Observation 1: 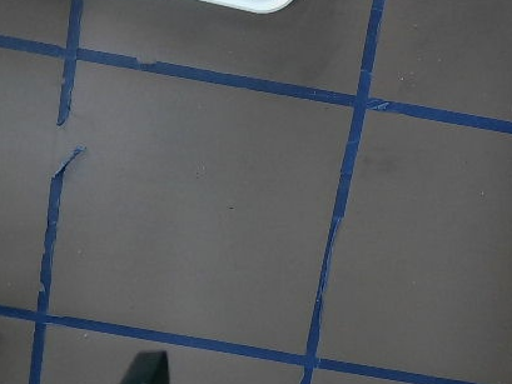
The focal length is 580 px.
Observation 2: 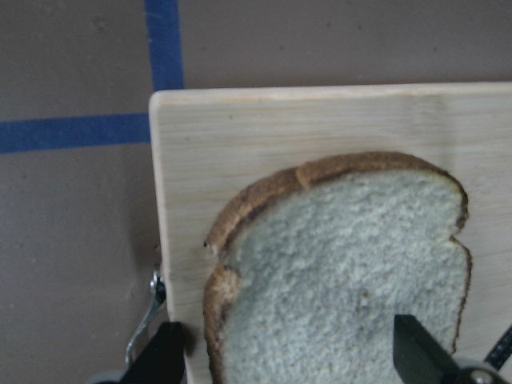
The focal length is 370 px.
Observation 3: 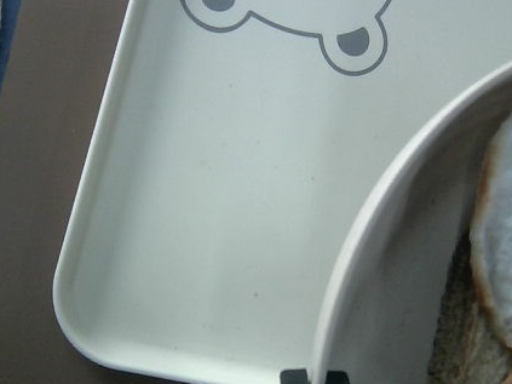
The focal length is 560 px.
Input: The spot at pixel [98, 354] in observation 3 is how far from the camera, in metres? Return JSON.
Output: {"result_m": 0.233}
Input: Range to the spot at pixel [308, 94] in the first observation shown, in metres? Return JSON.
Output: {"result_m": 0.478}
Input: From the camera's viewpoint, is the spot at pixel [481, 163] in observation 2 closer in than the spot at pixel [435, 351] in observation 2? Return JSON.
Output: {"result": false}
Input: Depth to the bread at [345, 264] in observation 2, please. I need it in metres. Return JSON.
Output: {"result_m": 0.130}
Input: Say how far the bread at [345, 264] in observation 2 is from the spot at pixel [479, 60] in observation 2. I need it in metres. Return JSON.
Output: {"result_m": 0.097}
